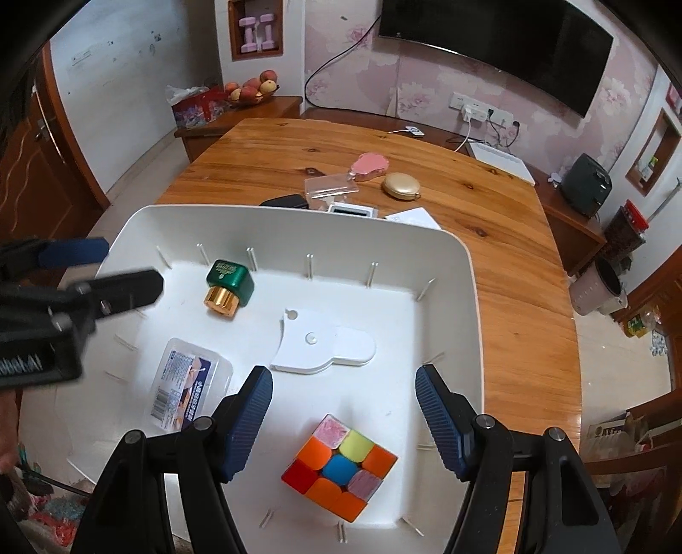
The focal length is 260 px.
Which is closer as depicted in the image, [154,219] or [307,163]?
[154,219]

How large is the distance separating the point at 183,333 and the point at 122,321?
0.254ft

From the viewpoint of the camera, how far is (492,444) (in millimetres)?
60

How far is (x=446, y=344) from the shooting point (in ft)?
0.637

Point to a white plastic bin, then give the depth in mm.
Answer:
(465,273), 182 mm

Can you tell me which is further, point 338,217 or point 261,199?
point 261,199

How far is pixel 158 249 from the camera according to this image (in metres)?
0.230

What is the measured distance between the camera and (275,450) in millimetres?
183

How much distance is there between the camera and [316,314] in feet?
0.741

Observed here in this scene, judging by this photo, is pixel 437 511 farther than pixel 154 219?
No

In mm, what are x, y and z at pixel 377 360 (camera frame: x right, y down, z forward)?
(28, 52, 226)

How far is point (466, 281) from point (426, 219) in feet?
0.431

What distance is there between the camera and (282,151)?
0.382 metres

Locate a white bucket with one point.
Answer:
(599, 288)

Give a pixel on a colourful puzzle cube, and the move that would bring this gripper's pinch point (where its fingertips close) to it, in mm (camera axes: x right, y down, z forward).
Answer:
[339,467], offset (-5, 63, 7)

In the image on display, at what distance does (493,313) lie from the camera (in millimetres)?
260

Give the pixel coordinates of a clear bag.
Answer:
(330, 186)

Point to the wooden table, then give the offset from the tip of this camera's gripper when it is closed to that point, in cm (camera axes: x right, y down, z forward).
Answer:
(503, 256), offset (21.1, -9.6, 17.5)

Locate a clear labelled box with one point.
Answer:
(188, 386)

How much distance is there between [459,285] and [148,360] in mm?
295

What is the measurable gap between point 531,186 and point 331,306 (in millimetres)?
507

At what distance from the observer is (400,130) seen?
103.1 centimetres

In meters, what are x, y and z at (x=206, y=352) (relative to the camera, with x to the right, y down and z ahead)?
(-0.110, 0.041, 0.185)
